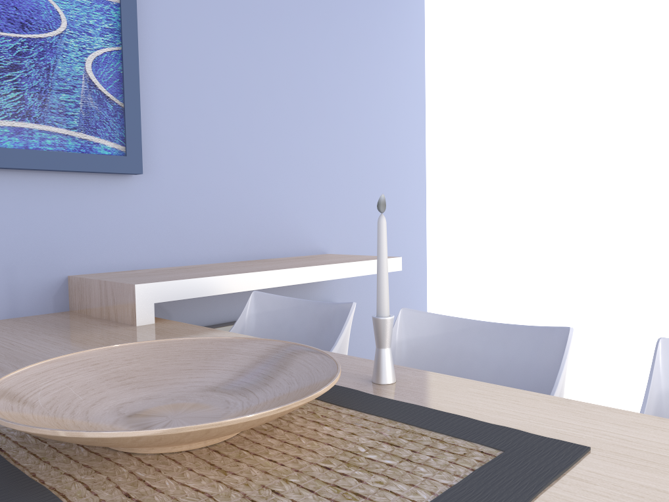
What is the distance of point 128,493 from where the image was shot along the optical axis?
0.65m

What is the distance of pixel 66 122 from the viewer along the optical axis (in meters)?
1.92

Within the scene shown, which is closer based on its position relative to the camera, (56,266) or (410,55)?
(56,266)

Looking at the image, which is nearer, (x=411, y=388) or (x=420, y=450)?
(x=420, y=450)

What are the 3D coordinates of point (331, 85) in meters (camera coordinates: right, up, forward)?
(-0.02, 0.83, 2.93)

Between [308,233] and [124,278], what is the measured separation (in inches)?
44.5

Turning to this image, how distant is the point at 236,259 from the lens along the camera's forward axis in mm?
2528

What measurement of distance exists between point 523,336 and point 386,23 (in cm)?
243

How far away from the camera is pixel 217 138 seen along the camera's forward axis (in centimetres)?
244

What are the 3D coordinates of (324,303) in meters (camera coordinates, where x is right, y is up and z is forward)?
(-0.03, -0.16, 1.74)

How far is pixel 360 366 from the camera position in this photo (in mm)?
1196

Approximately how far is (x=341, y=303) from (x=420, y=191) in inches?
78.4

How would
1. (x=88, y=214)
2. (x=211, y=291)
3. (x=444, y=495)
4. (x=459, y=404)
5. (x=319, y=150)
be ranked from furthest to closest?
(x=319, y=150)
(x=88, y=214)
(x=211, y=291)
(x=459, y=404)
(x=444, y=495)

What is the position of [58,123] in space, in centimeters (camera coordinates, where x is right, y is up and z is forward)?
(-90, 42, 190)

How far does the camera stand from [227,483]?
2.20ft

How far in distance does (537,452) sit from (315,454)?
0.93ft

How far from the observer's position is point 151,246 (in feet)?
7.32

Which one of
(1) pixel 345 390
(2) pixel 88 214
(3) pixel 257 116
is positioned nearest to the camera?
(1) pixel 345 390

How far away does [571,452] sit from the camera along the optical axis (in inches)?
29.1

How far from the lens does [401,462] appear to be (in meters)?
0.72

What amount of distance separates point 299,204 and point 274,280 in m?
0.79

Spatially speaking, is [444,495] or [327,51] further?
[327,51]

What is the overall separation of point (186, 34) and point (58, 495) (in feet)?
6.68
